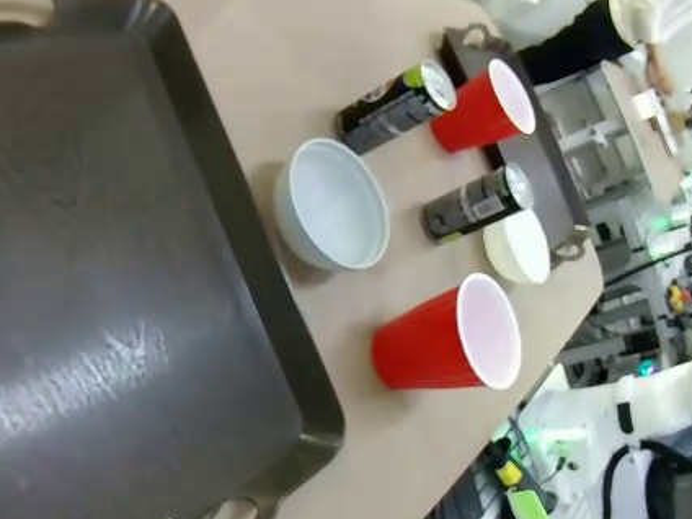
**Question:** Could you check which is nearer to the camera, the trays near x=33, y=270 or the worktop near x=281, y=43?
**Answer:** trays

**Question:** Which is more close to camera, pixel x=7, y=387 or pixel x=221, y=400?
**Answer:** pixel x=7, y=387

**Question:** Report the depth value at pixel x=328, y=53. Report lengths in mm.
**Answer:** 685

**Question:** Compared to pixel x=26, y=93, how much farther from the lens is pixel x=173, y=150, in mm?
**Answer:** 94

